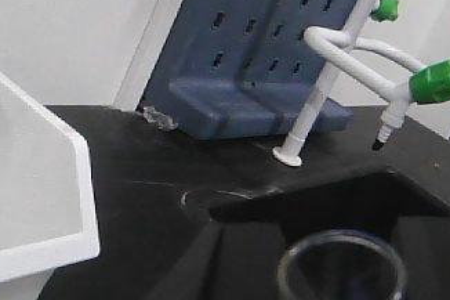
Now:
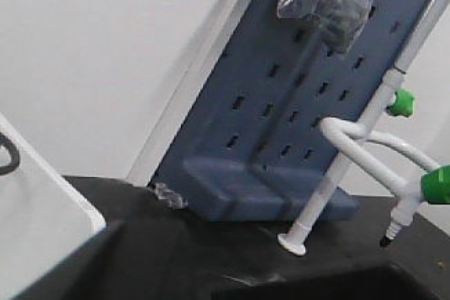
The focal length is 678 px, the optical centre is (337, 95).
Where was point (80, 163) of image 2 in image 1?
[63, 92]
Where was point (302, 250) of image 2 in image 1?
[298, 162]
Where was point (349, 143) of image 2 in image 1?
[336, 51]
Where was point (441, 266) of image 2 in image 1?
[437, 167]
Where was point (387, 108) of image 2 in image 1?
[371, 13]
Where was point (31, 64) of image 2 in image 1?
out of view
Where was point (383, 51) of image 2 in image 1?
out of view
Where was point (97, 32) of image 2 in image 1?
out of view
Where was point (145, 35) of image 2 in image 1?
out of view
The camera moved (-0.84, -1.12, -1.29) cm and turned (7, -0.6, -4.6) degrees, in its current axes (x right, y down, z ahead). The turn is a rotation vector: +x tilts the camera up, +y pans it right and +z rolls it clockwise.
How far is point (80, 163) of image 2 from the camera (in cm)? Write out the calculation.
Match in image 1: (63, 92)
Lens distortion: small
With the camera's turn undone = (63, 92) rotated by (-7, 0.6, 4.6) degrees = (68, 153)
Shift in x = 68 − 80 = -12 px
Pixels from centre = 68 − 337 = -269 px
Depth = (focal length × move right − pixels from centre × move ahead) ÷ shift = (678 × (-0.84) − (-269) × (-1.29)) ÷ (-12) = (-569.52 − 347.01) ÷ (-12) = -916.53 ÷ (-12) = 76.4 cm
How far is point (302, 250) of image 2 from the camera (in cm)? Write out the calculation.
Match in image 1: (298, 162)
Lens distortion: small
With the camera's turn undone = (298, 162) rotated by (-7, 0.6, 4.6) degrees = (296, 244)
Shift in x = 296 − 302 = -6 px, too small to triangulate
Depth ≈ 90.9 cm
